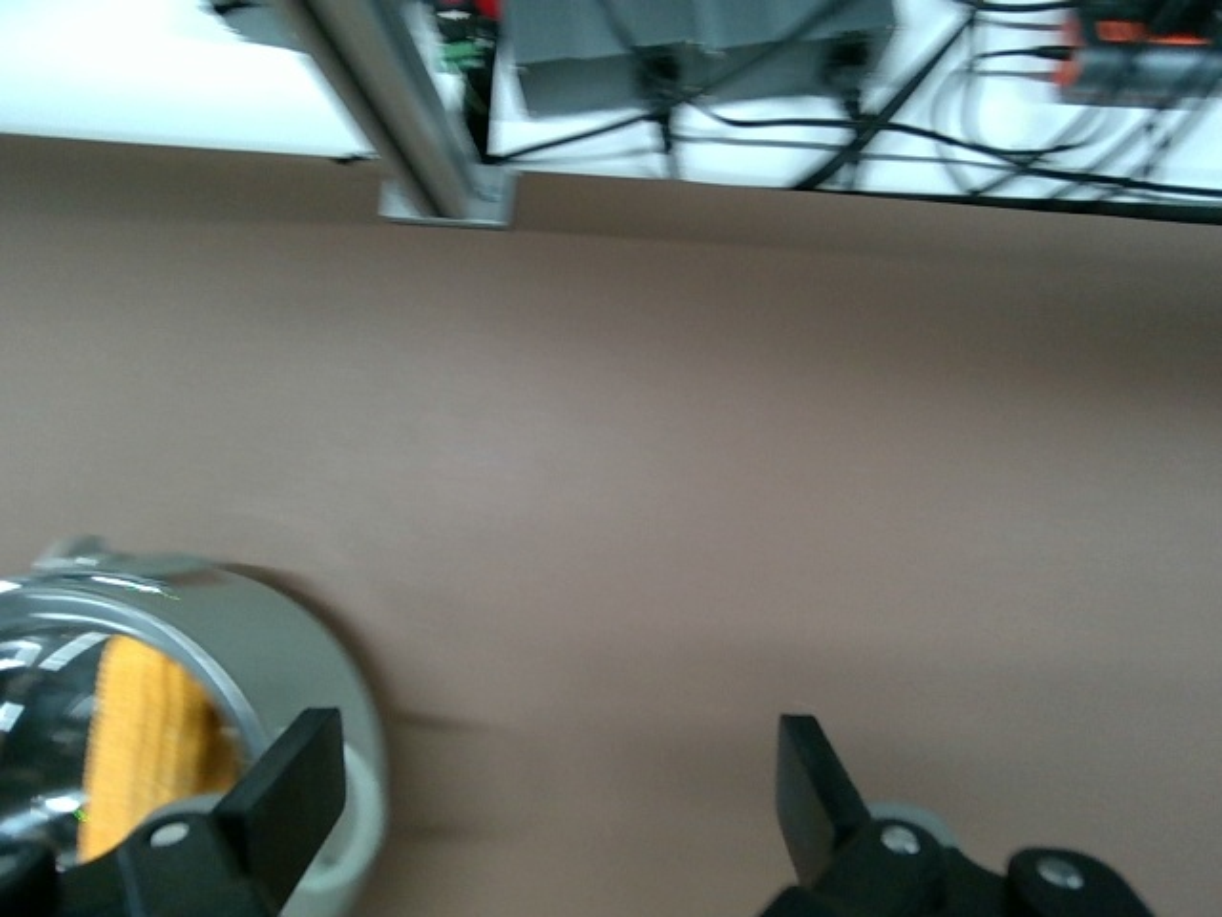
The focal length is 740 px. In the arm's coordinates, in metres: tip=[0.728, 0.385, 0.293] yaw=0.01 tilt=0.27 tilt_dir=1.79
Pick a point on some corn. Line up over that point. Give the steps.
Corn: pixel (142, 734)
Going straight down, the gripper lands at: (623, 627)
Error right in the image ≈ -0.213 m
Error up in the image ≈ -0.035 m
Image right, in the arm's axes = (cos(yaw), sin(yaw)) = (cos(0.01), sin(0.01)) = (1.000, 0.010)
Image up, in the arm's axes = (-sin(yaw), cos(yaw)) = (-0.010, 1.000)
Move = error right · image right + error up · image up = -0.213 · (1.000, 0.010) + (-0.035) · (-0.010, 1.000) = (-0.213, -0.037) m
New position = tip + move = (0.728, 0.385) + (-0.213, -0.037) = (0.515, 0.348) m
Distance to move = √((-0.213)² + (-0.037)²) = 0.216 m
Lined up before the move (within 0.02 m)? 0.216 ≥ 0.02, so no
